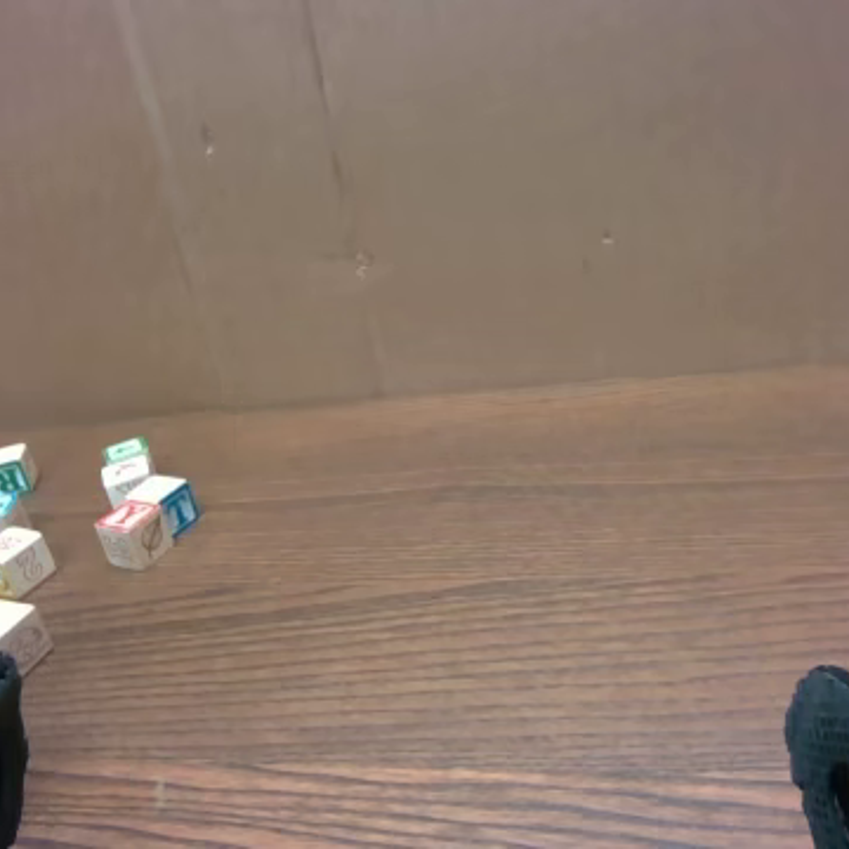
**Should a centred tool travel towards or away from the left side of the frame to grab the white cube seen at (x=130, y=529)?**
Towards.

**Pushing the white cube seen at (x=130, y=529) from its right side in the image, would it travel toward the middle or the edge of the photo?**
The edge.

